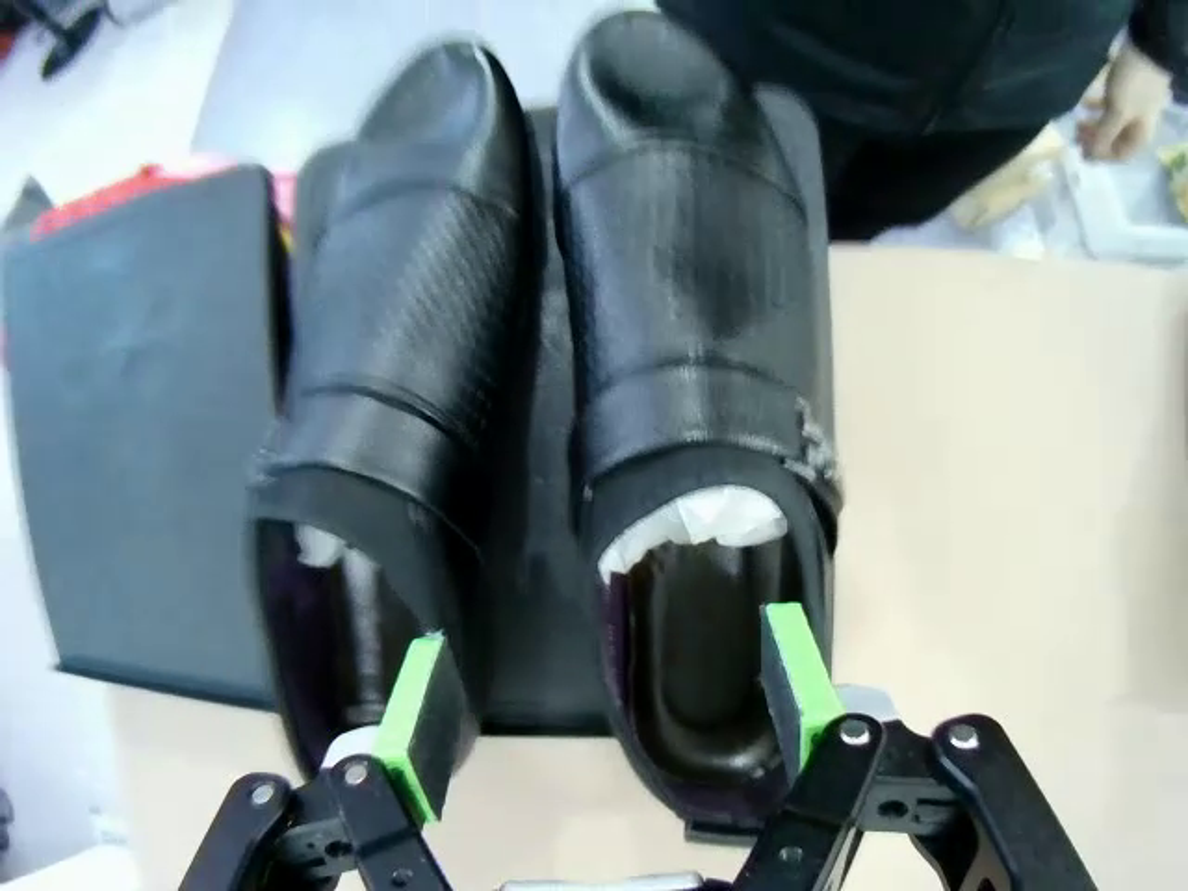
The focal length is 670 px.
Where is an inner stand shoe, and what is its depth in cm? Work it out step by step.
Location: (414, 212)
Edge pixels: (287, 395), (499, 420)
Span in the image = sqrt((499 - 287)**2 + (420 - 395)**2) = 213 px
Real span ~ 6.7 cm
Depth = focal length * real span / span in the image = 670 * 6.7 / 213 = 21.1 cm
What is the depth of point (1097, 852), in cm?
28.0
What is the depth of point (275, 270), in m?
0.258
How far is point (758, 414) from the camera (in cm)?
16.1
